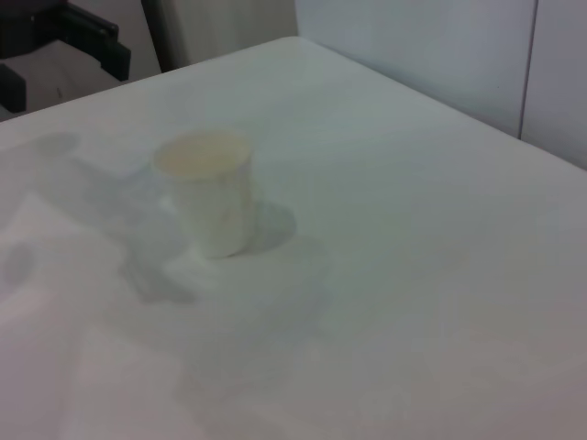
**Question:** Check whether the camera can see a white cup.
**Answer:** yes

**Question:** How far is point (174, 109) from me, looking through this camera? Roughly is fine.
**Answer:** 680 millimetres

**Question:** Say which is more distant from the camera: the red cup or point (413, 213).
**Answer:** not in this picture

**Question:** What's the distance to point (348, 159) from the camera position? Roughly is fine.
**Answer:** 541 millimetres

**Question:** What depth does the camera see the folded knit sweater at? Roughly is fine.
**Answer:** not visible

